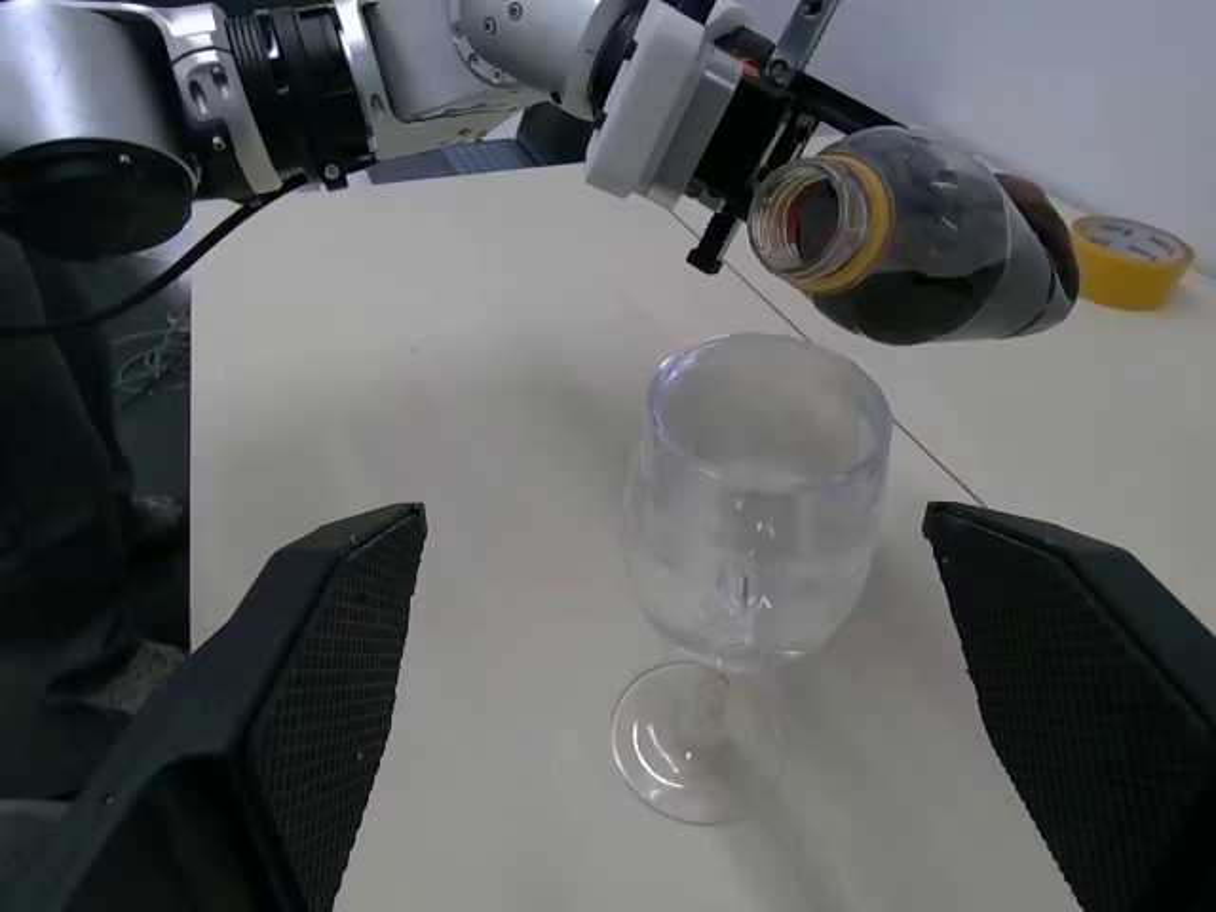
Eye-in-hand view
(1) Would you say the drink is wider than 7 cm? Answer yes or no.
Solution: no
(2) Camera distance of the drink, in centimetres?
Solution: 18.4
